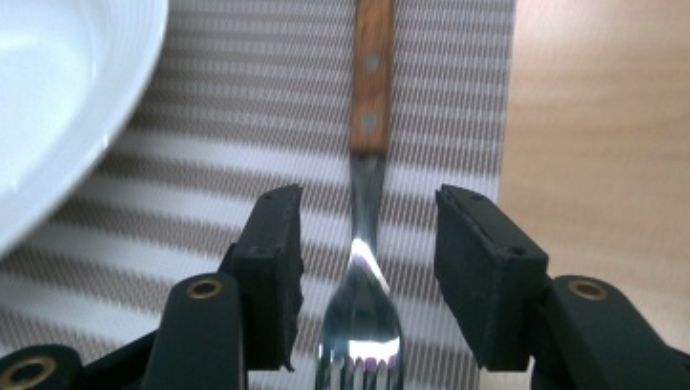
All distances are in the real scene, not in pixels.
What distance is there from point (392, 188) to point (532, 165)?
4.7cm

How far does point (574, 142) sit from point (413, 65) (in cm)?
6.5

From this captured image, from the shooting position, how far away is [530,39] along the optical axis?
0.166 m

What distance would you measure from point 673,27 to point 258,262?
0.181 m

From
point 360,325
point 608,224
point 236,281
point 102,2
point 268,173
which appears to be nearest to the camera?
point 236,281

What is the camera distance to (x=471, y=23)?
0.569 ft

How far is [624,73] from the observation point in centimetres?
15.3

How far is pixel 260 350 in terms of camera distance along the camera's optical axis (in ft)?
0.241

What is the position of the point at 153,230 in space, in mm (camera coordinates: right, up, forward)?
(-69, -13, 148)

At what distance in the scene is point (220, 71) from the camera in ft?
0.589

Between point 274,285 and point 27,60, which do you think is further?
point 27,60

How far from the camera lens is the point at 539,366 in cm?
7.0

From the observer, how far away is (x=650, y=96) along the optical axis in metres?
0.147

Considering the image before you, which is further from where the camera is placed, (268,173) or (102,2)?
(102,2)

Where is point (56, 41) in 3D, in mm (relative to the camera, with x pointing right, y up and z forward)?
(-138, 74, 194)

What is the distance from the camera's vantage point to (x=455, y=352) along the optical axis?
4.61 inches

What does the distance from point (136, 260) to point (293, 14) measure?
0.415 ft

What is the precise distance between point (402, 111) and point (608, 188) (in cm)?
7.3

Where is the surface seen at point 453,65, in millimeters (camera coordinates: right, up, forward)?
(43, 51, 164)

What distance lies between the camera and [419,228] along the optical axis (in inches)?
5.32

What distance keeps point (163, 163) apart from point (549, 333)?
144mm

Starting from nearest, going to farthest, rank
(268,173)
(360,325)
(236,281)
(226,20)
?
(236,281) → (360,325) → (268,173) → (226,20)

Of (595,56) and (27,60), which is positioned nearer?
(595,56)
